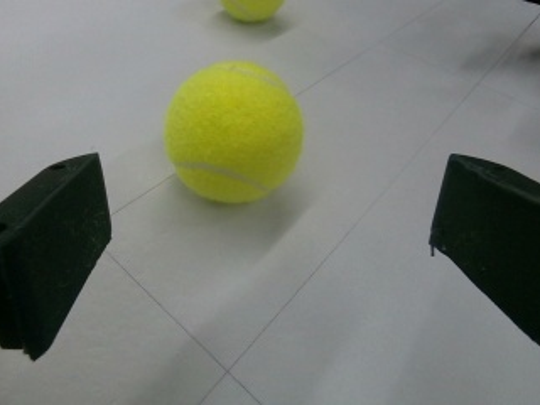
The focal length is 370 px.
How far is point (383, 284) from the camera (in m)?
0.17
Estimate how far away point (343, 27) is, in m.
0.35
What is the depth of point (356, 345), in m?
0.15
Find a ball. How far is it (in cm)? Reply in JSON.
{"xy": [233, 130], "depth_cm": 14.7}
